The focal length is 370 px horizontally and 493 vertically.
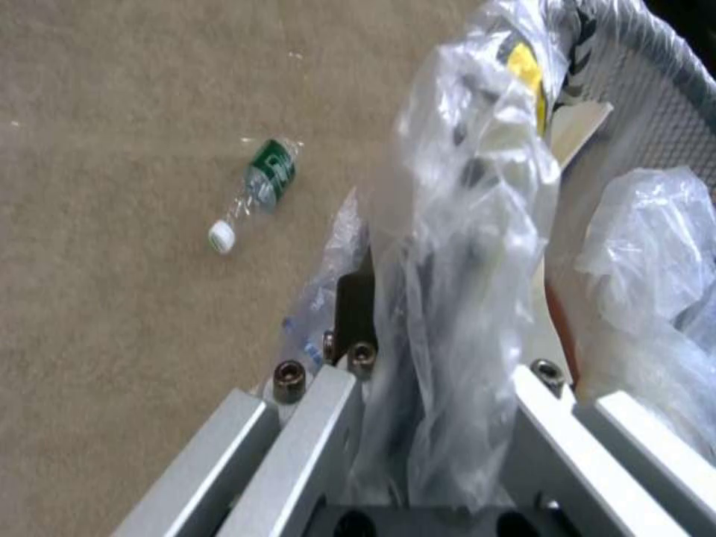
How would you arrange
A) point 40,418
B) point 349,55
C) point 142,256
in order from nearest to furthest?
1. point 40,418
2. point 142,256
3. point 349,55

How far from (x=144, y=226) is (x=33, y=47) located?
23.7 centimetres

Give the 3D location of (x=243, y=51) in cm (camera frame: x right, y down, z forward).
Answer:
(-19.2, -27.4, 61.4)

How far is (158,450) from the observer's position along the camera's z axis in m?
0.390

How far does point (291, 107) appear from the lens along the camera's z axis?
61.2 cm

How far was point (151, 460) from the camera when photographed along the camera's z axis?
1.260 ft

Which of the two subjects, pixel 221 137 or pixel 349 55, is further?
pixel 349 55

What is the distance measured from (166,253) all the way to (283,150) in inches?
7.73

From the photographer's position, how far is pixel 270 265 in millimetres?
515

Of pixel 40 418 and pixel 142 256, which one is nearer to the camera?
pixel 40 418

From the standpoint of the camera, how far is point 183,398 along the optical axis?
1.374 ft

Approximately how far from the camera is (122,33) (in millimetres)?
533

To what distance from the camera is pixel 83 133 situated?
468 mm

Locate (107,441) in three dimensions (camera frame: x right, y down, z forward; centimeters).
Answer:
(-25.9, 13.6, 37.6)

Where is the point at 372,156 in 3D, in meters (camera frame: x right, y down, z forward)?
(0.028, -0.147, 0.649)

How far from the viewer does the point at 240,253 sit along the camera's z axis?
0.502 m

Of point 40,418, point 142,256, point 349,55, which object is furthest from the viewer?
point 349,55

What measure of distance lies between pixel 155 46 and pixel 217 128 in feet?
0.444

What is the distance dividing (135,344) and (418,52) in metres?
0.711

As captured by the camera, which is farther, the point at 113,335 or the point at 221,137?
the point at 221,137

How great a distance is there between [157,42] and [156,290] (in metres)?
0.304

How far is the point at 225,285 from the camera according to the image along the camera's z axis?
1.578ft

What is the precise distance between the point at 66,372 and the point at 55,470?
0.073 metres
